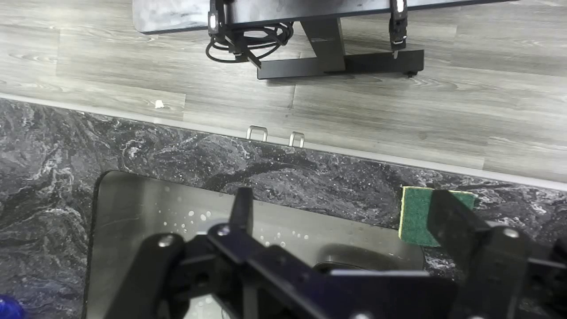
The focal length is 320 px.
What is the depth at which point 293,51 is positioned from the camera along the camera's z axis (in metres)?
1.352

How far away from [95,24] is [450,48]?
1.624 meters

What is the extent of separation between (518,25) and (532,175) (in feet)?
1.815

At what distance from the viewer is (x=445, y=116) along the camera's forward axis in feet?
4.170

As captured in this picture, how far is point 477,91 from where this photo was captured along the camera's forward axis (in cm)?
123.8

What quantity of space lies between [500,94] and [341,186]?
3.635 ft

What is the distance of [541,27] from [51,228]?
1577 millimetres

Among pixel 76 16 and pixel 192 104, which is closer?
pixel 192 104

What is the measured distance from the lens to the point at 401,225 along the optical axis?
41.4 cm

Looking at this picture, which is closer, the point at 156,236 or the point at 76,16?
the point at 156,236

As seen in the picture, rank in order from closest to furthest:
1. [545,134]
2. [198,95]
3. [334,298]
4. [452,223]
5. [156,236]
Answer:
[334,298] < [156,236] < [452,223] < [545,134] < [198,95]

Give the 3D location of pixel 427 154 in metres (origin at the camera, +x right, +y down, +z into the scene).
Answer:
(0.574, -0.024, 1.297)

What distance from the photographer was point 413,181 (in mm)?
420

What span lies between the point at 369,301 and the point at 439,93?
136.0cm

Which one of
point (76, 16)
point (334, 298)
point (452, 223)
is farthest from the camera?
point (76, 16)

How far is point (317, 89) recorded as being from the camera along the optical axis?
1.374 meters

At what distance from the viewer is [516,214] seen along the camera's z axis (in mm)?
395

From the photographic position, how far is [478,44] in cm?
122.4

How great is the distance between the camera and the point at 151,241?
106mm

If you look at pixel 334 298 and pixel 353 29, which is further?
pixel 353 29

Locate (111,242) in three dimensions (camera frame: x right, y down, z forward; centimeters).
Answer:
(-31.1, 14.8, 59.1)

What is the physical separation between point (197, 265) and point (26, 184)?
616 mm

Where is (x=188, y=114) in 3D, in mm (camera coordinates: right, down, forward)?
(-439, -215, 1505)
